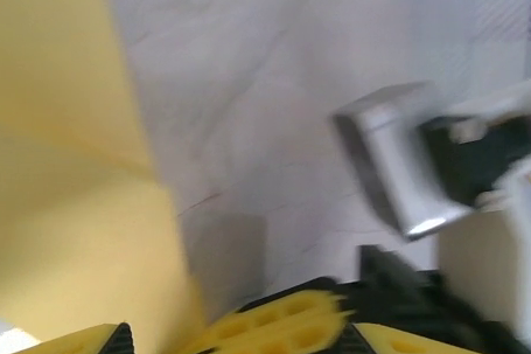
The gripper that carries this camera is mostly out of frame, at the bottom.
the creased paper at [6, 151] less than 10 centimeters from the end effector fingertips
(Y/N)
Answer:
Y
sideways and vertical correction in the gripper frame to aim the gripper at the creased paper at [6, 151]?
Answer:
5.3 centimeters to the left and 3.1 centimeters up
